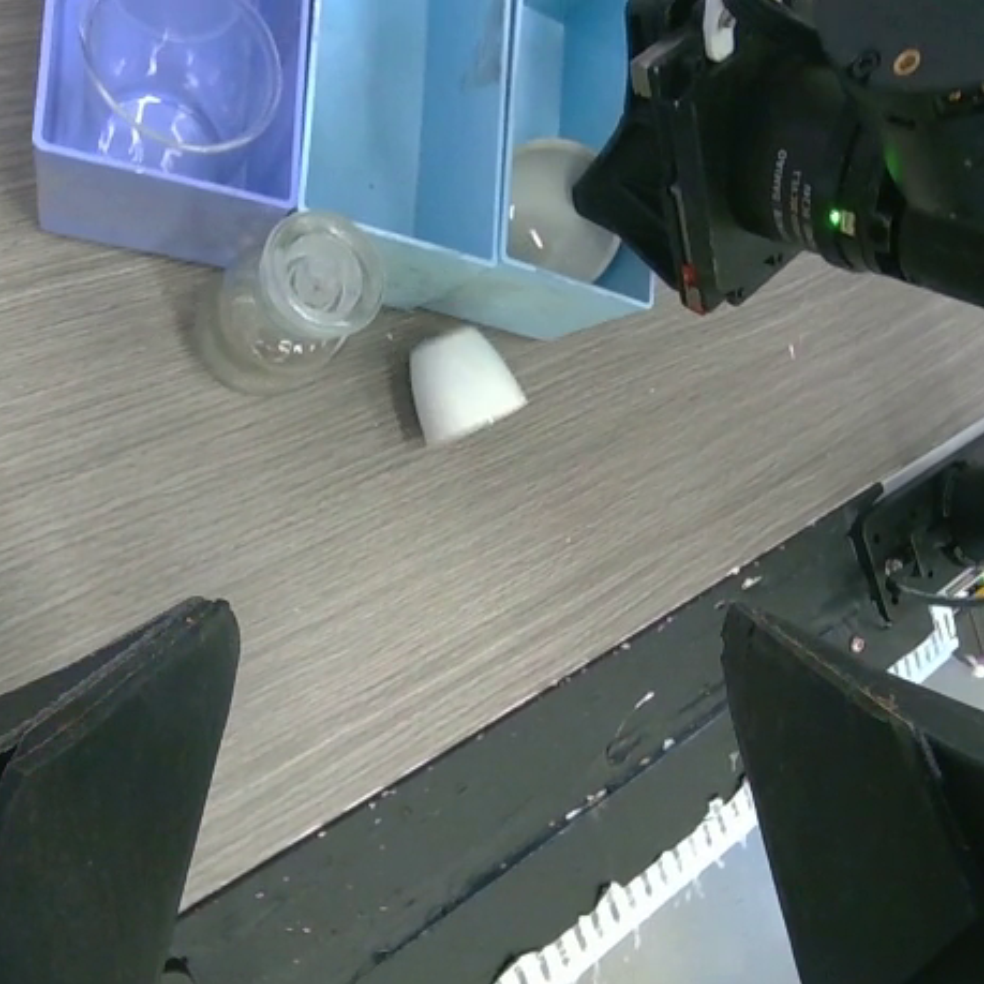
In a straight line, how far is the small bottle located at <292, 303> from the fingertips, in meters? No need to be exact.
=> roughly 0.14 m
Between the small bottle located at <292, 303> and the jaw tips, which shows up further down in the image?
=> the jaw tips
